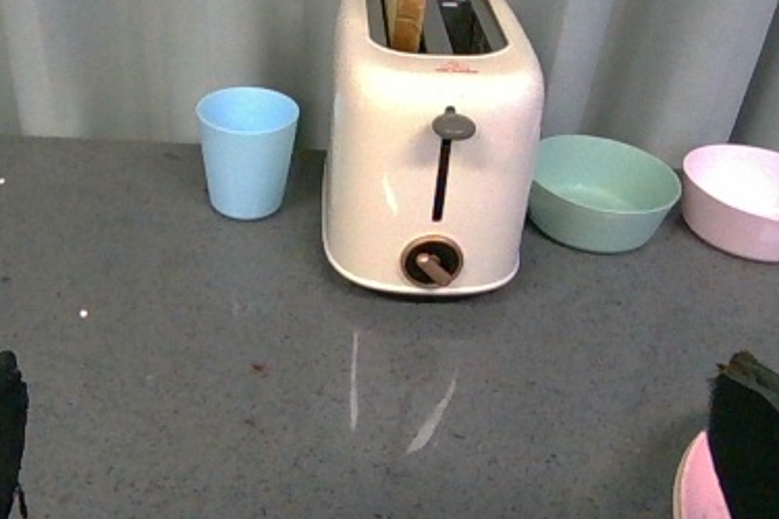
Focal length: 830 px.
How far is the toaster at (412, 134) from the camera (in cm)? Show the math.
True size ≈ 12.8 cm
Endpoints: (332, 129), (537, 144)
Size in the image = √((537 - 332)² + (144 - 129)²) = 206 px
Distance = focal length × true size / size in the image = 830 × 12.8 / 206 = 51.6 cm
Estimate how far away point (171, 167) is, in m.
0.734
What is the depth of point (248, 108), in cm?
67.7
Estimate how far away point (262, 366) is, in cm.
51.5
